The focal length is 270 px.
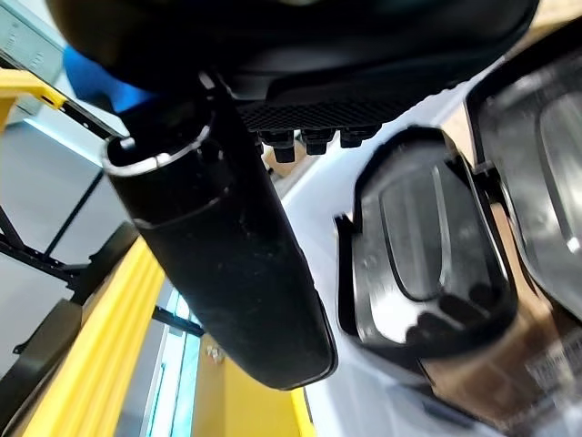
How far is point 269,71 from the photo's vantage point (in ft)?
0.167

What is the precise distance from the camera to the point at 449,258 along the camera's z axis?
9.81 inches

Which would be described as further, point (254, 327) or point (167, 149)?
point (254, 327)

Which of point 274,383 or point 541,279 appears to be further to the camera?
point 541,279

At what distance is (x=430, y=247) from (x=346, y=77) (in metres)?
0.254

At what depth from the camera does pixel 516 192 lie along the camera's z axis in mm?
244

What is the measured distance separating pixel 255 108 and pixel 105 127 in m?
0.870

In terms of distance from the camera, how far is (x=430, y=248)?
268mm

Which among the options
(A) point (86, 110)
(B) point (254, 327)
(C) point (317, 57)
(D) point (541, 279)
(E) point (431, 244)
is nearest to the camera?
(C) point (317, 57)

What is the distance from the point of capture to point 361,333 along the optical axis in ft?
0.878

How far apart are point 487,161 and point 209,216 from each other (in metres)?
0.317

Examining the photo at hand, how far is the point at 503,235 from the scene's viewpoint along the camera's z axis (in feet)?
0.768

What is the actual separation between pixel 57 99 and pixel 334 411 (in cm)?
82.6

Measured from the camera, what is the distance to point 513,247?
225 mm

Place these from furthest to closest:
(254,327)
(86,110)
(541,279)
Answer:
(86,110)
(541,279)
(254,327)

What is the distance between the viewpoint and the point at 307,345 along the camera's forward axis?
3.25 inches

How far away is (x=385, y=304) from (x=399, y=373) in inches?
2.37

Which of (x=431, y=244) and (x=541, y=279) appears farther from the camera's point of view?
(x=431, y=244)

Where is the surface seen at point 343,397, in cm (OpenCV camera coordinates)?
(3.9, 12.4, 20.1)

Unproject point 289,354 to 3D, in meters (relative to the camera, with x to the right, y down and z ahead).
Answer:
(0.000, 0.038, 0.082)

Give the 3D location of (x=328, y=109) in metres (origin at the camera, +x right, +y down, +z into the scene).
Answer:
(0.009, -0.027, 0.063)

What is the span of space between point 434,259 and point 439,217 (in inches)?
1.91

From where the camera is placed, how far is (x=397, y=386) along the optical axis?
23.3 centimetres
